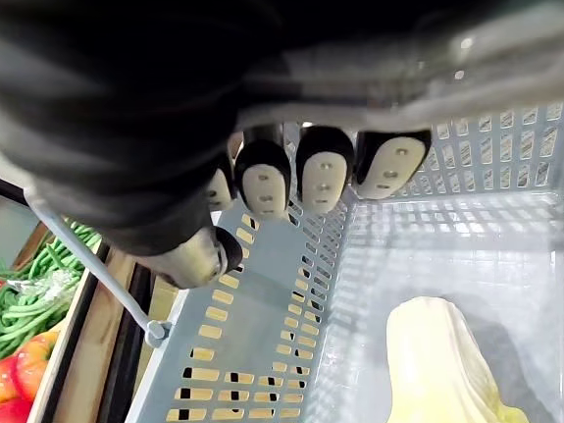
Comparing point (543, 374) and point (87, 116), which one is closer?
point (87, 116)

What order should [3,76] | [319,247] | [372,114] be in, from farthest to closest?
[319,247], [372,114], [3,76]

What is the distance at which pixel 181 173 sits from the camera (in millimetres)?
62

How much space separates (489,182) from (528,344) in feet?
0.452

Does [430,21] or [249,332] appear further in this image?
[249,332]

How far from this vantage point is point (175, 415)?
0.528 ft

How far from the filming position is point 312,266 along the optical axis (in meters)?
0.296

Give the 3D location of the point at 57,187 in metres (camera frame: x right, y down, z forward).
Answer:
(-0.048, -0.005, 0.060)

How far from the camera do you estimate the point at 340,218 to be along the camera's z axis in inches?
13.38

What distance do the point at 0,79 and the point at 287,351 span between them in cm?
26.6

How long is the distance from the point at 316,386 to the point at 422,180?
0.221 m

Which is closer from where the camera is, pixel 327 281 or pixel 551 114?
pixel 551 114

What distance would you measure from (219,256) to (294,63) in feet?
0.212

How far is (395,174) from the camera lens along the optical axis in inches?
3.79

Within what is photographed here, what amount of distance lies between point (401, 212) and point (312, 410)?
21.6 cm

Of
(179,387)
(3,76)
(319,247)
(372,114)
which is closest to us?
(3,76)

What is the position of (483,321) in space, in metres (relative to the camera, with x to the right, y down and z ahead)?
(0.166, 0.091, 0.249)

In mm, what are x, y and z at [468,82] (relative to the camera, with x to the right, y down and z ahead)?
(33, -23, 54)

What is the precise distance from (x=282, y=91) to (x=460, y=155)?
0.826ft

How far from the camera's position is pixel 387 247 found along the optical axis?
1.047ft

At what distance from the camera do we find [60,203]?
2.57 inches

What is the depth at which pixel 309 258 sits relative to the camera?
293mm

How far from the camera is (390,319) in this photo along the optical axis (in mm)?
256
